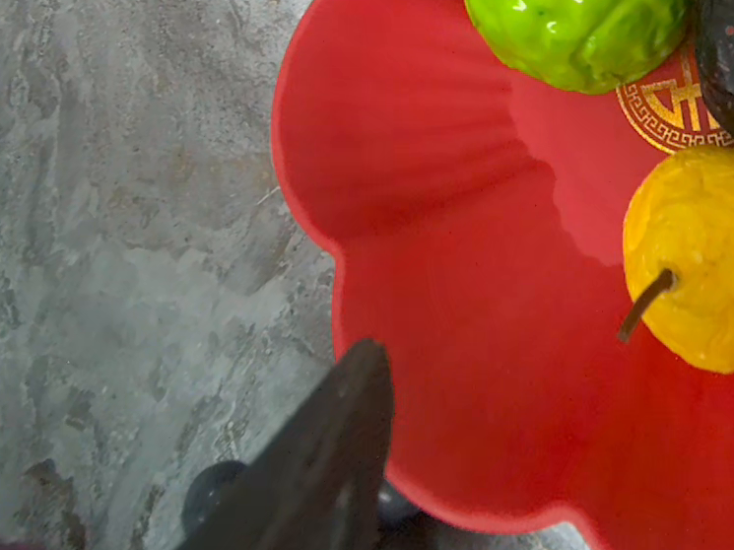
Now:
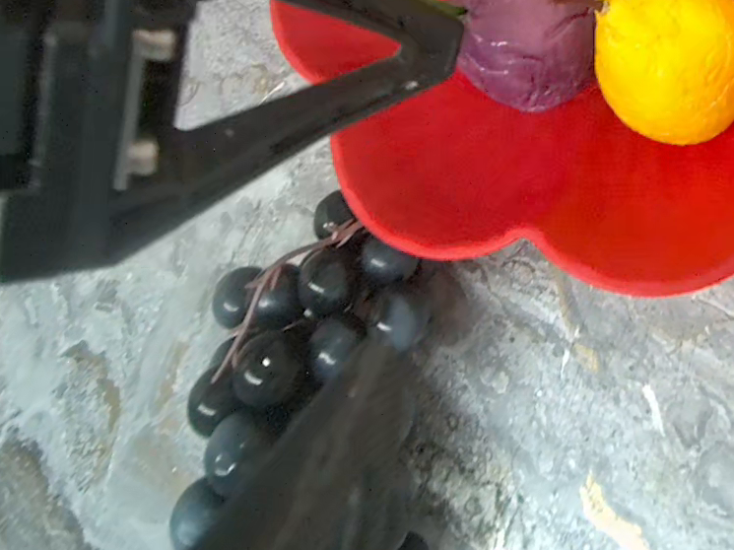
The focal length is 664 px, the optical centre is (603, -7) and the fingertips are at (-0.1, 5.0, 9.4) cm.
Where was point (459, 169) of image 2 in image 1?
[484, 390]
